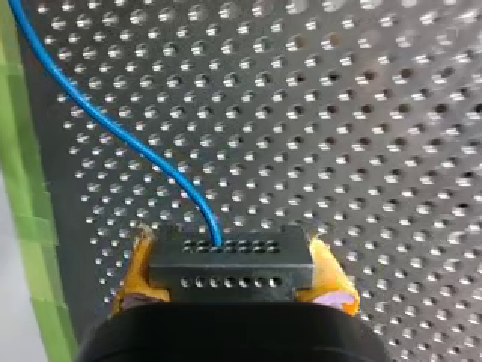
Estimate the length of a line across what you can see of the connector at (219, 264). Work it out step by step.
Actual size ≈ 4.0 cm
Edge pixels: (149, 265), (312, 263)
Apparent size = √((312 − 149)² + (265 − 263)²) = 163 px
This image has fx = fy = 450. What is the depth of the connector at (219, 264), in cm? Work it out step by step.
Depth = focal length × actual size ÷ apparent size = 450 × 4.0 ÷ 163 = 11.0 cm
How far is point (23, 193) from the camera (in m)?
0.385
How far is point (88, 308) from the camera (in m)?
0.421
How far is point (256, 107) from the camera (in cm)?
28.9
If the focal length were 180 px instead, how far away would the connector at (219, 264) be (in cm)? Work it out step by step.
Depth = focal length × actual size ÷ apparent size = 180 × 4.0 ÷ 163 = 4.4 cm
